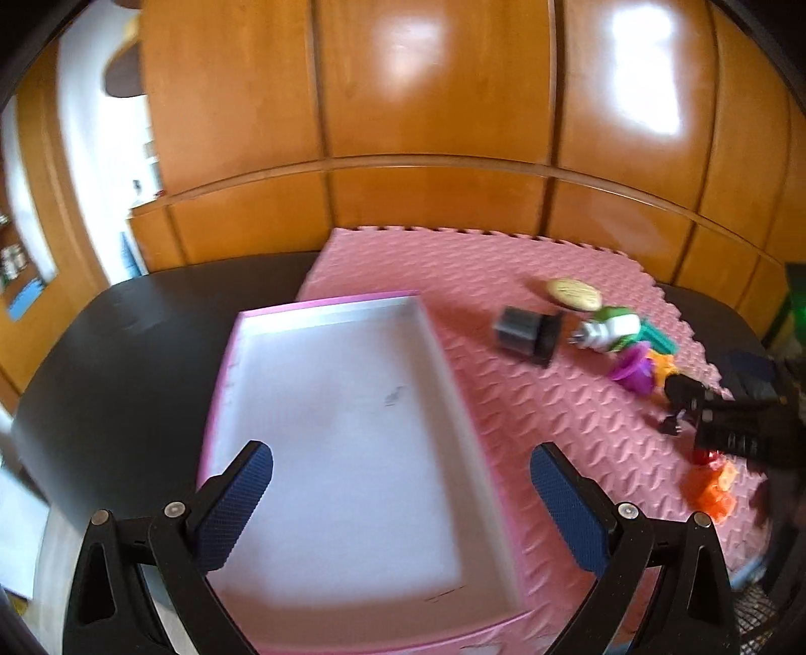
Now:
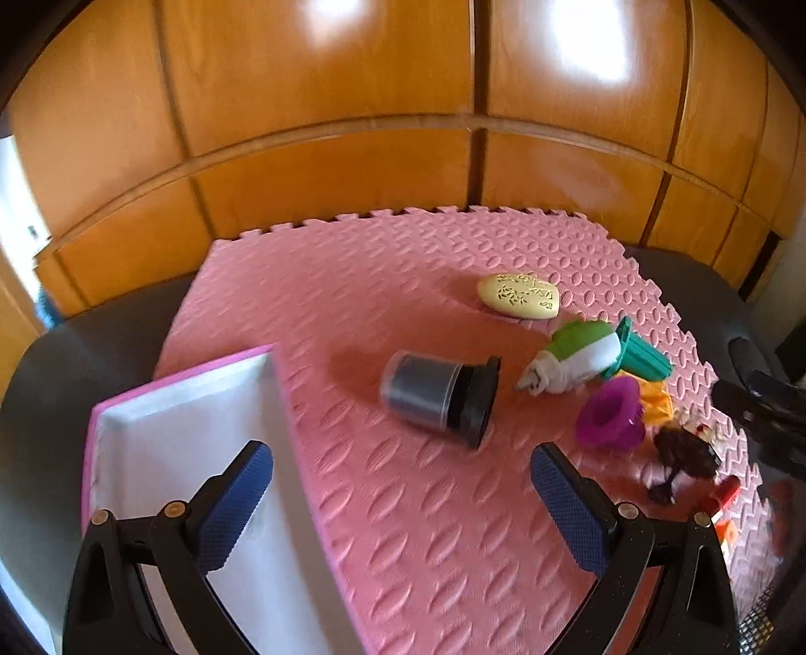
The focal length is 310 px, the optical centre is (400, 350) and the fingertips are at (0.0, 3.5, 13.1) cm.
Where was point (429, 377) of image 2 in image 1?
[522, 319]
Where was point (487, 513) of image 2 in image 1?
[554, 411]
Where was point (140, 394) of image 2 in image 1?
[291, 309]
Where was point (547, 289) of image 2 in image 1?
[592, 291]
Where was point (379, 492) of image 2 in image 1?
[484, 387]
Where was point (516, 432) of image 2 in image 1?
[570, 369]
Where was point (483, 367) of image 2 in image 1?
[555, 316]
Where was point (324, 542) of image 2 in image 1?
[462, 406]
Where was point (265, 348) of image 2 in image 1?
[408, 293]
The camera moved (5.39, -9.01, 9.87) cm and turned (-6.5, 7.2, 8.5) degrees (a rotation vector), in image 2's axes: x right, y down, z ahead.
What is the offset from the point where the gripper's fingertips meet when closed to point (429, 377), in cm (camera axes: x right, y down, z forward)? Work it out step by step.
In image 1: (522, 319)
Lens distortion: small
With the camera's turn undone = (522, 319) rotated by (6.5, -7.2, -8.5) degrees = (473, 270)
Parallax in y = 270 - 377 = -107 px
Pixels from centre = 270 - 350 = -80 px
Depth = (focal length * move down - pixels from centre * move ahead) / parallax = (310 * (-9.01) - (-80) * 9.87) / (-107) = (-2793.1 - (-789.6)) / (-107) = -2003.5 / (-107) = 18.7 cm
Right of the camera = (x - centre x) * depth / focal length = (429 - 400) * 18.7 / 310 = 1.7 cm
Down from the camera = (y - centre y) * depth / focal length = (377 - 350) * 18.7 / 310 = 1.6 cm
From the fingertips = (right, down, depth) - fingertips = (1.7, 1.6, 18.7) - (0.0, 3.5, 13.1) = (1.7, -1.9, 5.6) cm
If I closed now, would that point be between the fingertips? no
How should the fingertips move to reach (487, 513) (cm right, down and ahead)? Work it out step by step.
In image 1: (554, 411)
Lens distortion: too large to triangulate
Depth by eye ~ 15.9 cm
Right of the camera ~ 5.1 cm
Down from the camera ~ 9.6 cm
From the fingertips = (right, down, depth) - fingertips = (5.1, 9.6, 15.9) - (0.0, 3.5, 13.1) = (5.1, 6.1, 2.8) cm
If I closed now, would that point be between the fingertips? no
